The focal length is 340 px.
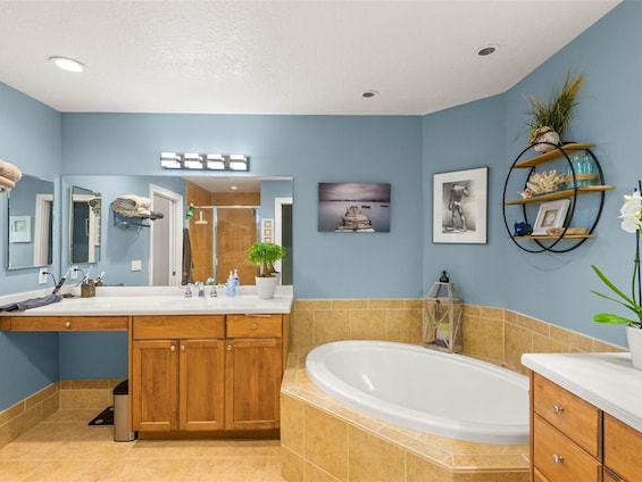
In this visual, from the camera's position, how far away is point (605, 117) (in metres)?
1.68

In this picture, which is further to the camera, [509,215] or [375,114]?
[375,114]

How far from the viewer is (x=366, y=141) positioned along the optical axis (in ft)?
9.48

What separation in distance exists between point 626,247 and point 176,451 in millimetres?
2772

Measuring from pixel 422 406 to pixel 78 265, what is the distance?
288 centimetres

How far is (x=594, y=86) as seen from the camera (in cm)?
174

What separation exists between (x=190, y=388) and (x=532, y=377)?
78.5 inches

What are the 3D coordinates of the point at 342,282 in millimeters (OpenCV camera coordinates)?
(180, 350, 2891)

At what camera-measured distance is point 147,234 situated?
280 centimetres

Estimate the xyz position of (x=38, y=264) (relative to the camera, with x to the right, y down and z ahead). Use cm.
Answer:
(-213, 18, 255)

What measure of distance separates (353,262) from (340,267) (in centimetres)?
12

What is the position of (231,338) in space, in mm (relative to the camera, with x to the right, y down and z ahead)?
(-602, 651, 2288)

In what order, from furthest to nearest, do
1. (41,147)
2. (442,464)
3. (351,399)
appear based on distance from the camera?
(41,147), (351,399), (442,464)

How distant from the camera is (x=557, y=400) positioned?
1107mm

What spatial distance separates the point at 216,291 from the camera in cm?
281

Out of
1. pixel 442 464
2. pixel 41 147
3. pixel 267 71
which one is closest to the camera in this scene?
pixel 442 464

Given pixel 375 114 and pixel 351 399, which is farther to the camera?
pixel 375 114

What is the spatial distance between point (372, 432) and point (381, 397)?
95 centimetres

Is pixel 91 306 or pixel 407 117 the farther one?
pixel 407 117

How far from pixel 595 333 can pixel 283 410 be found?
166 centimetres

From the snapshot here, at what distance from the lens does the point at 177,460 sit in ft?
7.04

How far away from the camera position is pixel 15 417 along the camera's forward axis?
235cm

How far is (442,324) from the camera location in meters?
2.63
